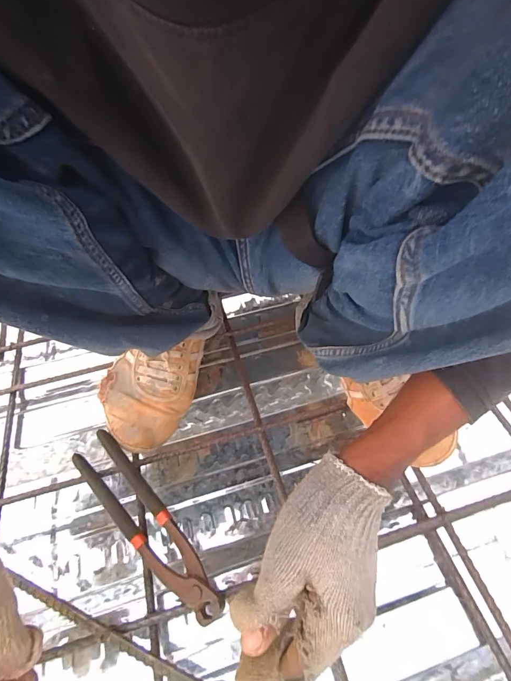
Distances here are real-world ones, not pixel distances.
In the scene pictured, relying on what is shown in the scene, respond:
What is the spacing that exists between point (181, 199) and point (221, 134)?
64 millimetres

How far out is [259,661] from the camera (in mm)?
251

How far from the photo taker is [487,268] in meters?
0.138

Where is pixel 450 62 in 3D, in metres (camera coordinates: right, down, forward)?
(0.058, -0.083, 0.113)

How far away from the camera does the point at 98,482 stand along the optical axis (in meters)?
0.403

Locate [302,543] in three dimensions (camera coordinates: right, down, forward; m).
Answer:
(0.031, 0.134, 0.246)

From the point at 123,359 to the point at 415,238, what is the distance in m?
0.405

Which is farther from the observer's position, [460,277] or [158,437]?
[158,437]

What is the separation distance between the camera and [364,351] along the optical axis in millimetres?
325

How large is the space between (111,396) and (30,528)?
0.224 metres

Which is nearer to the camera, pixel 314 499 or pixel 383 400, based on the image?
pixel 314 499

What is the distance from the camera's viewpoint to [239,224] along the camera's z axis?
0.233 meters

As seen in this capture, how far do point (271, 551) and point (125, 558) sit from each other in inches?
10.50

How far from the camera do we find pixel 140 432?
419mm

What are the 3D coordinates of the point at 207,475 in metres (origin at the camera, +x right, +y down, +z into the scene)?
(-0.062, 0.174, 0.483)

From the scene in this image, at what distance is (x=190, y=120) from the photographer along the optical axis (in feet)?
0.554

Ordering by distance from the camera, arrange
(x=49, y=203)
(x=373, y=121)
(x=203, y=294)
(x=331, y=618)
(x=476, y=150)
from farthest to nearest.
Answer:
(x=203, y=294) > (x=331, y=618) > (x=49, y=203) > (x=373, y=121) > (x=476, y=150)

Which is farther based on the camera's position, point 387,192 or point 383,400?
point 383,400

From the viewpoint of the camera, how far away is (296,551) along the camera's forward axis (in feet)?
0.808

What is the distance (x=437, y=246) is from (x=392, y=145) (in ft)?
0.166

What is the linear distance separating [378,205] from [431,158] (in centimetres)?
4.0

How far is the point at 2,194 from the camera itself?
0.153m

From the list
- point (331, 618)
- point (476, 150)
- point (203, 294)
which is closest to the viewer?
point (476, 150)
